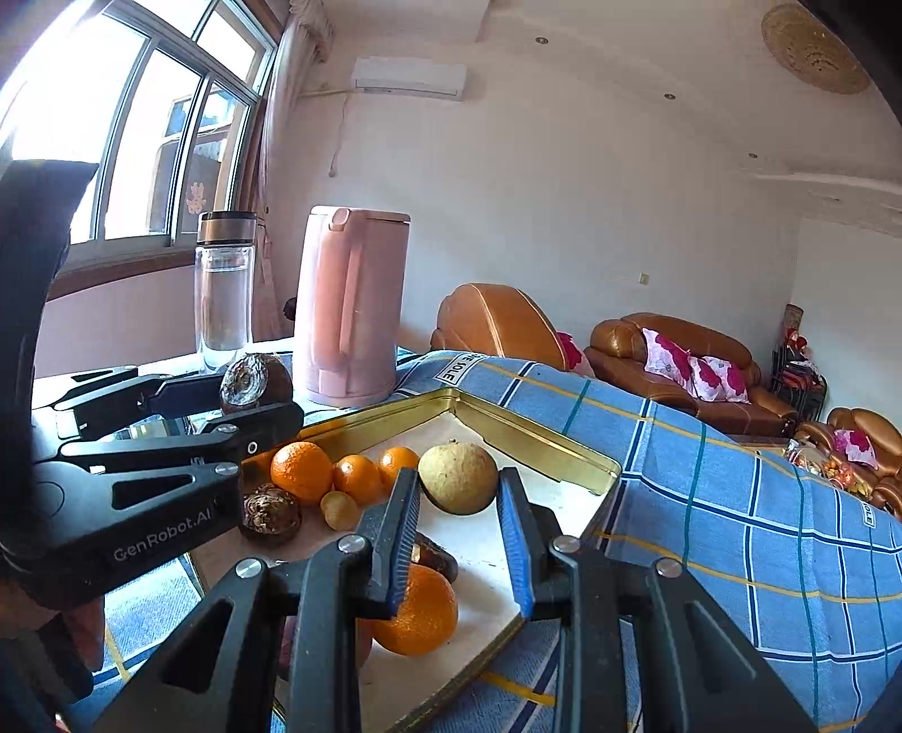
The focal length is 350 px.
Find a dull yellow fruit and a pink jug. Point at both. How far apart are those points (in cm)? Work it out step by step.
Dull yellow fruit: at (458, 474), depth ≈ 10.9 cm
Pink jug: at (355, 250), depth ≈ 30.3 cm
Gap across the image ≈ 18.5 cm
Depth gap = 30.3 − 10.9 = 19.4 cm
Total distance = √(gap across the image² + depth gap²) = √(18.5² + 19.4²) = 26.8 cm
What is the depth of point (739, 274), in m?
2.49
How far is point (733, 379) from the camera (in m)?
2.17
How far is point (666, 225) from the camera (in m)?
2.32
